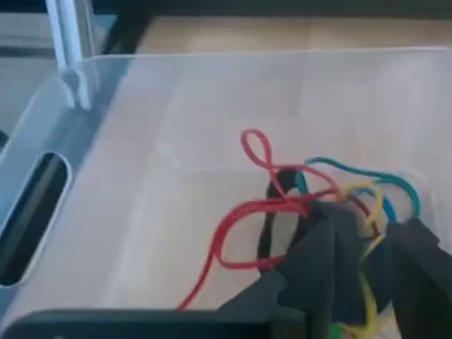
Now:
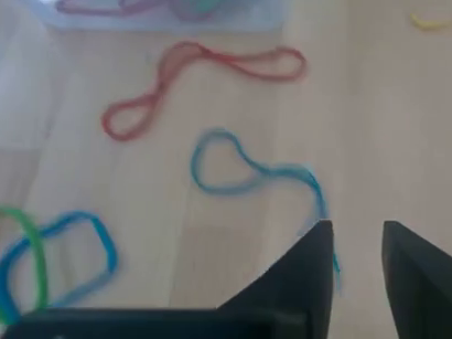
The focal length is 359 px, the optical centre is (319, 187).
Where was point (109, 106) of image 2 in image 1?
out of view
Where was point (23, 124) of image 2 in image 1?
out of view
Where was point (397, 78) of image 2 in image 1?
out of view
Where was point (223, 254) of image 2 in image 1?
out of view
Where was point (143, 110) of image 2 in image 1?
out of view
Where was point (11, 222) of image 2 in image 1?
out of view
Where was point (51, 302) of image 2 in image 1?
out of view
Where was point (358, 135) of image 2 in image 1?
out of view
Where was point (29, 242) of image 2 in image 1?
out of view
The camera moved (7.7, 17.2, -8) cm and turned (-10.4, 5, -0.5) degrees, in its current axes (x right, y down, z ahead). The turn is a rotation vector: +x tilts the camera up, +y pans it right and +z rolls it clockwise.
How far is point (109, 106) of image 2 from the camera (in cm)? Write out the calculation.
Same point in image 1: out of view, so can't triangulate
Estimated depth: about 23.0 cm
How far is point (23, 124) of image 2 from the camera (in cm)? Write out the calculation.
Same point in image 1: out of view, so can't triangulate
Estimated depth: about 22.3 cm
